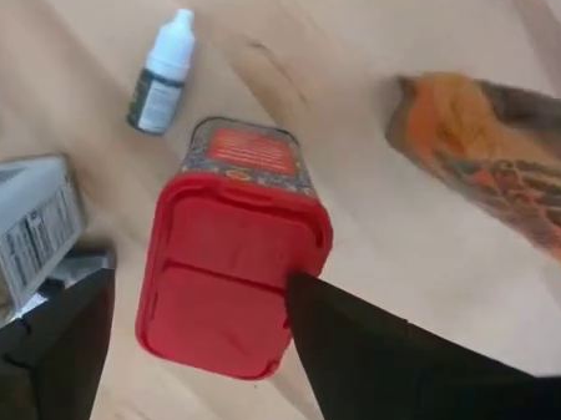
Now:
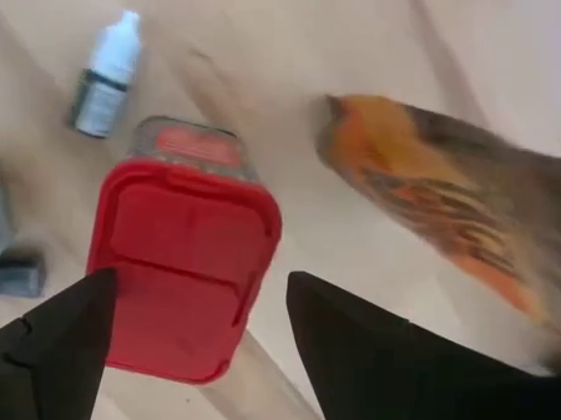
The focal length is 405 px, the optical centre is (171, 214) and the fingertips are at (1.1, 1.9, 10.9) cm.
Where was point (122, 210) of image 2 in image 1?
[177, 220]
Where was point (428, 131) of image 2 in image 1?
[507, 109]
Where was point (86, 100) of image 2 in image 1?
[144, 99]
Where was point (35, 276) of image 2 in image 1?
[106, 263]
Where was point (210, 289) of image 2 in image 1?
[260, 295]
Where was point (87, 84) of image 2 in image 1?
[144, 84]
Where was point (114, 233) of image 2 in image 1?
[169, 242]
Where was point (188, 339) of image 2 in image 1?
[240, 339]
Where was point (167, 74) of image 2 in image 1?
[223, 66]
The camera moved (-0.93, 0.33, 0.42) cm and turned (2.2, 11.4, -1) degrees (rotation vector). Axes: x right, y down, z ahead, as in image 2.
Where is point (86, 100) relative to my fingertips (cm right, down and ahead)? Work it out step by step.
Match in image 1: (144, 99)
Lens distortion: small
Without the rotation = (144, 99) rotated by (-2.2, -11.4, 1) degrees = (64, 111)
Parallax in x = 64 - 86 = -22 px
Pixels from centre = 64 - 171 = -107 px
Depth = (focal length * move right - pixels from centre * move ahead) / parallax = (405 * (-0.93) - (-107) * 0.42) / (-22) = (-376.65 - (-44.94)) / (-22) = -331.71 / (-22) = 15.1 cm
Right of the camera = (x - centre x) * depth / focal length = (86 - 171) * 15.1 / 405 = -3.2 cm
Down from the camera = (y - centre y) * depth / focal length = (100 - 214) * 15.1 / 405 = -4.3 cm
Offset = (right, down, depth) - fingertips = (-3.2, -4.3, 15.1) - (1.1, 1.9, 10.9) = (-4.3, -6.2, 4.2) cm
Between the fingers? no
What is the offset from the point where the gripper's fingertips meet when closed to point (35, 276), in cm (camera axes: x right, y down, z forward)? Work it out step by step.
Match in image 1: (106, 263)
Lens distortion: small
Without the rotation = (106, 263) rotated by (-2.2, -11.4, 1) degrees = (18, 280)
Parallax in x = 18 - 35 = -17 px
Pixels from centre = 18 - 171 = -153 px
Depth = (focal length * move right - pixels from centre * move ahead) / parallax = (405 * (-0.93) - (-153) * 0.42) / (-17) = (-376.65 - (-64.26)) / (-17) = -312.39 / (-17) = 18.4 cm
Right of the camera = (x - centre x) * depth / focal length = (35 - 171) * 18.4 / 405 = -6.2 cm
Down from the camera = (y - centre y) * depth / focal length = (276 - 214) * 18.4 / 405 = 2.8 cm
Offset = (right, down, depth) - fingertips = (-6.2, 2.8, 18.4) - (1.1, 1.9, 10.9) = (-7.3, 0.9, 7.5) cm
Between the fingers? no
